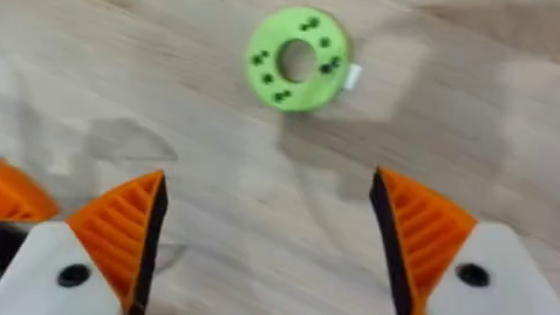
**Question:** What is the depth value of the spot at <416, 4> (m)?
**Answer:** 0.357m

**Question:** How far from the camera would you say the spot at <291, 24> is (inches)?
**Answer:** 14.3in

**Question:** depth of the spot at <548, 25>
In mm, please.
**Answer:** 340mm

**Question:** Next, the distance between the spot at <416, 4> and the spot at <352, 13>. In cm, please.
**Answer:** 5.2cm

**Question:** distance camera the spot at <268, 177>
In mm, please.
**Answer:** 418mm

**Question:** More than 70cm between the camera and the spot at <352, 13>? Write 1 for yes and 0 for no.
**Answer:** 0

